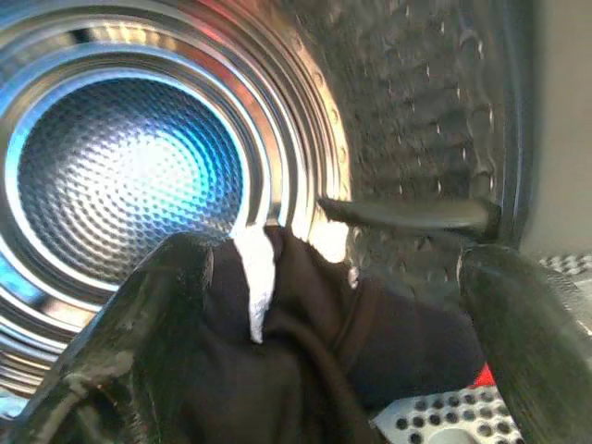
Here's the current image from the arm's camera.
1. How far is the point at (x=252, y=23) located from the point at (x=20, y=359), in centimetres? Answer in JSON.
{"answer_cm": 52.5}
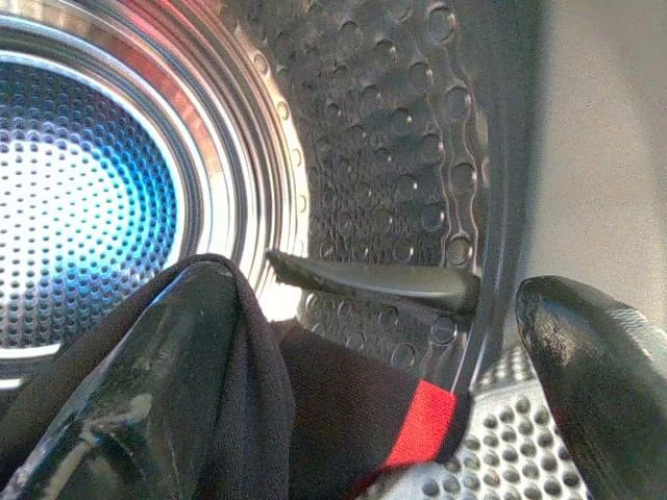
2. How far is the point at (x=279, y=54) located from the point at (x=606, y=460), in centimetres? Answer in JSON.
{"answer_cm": 49.5}
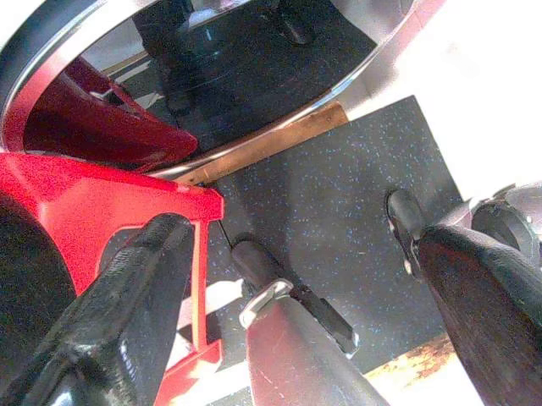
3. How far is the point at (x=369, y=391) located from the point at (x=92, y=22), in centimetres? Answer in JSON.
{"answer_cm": 22.8}
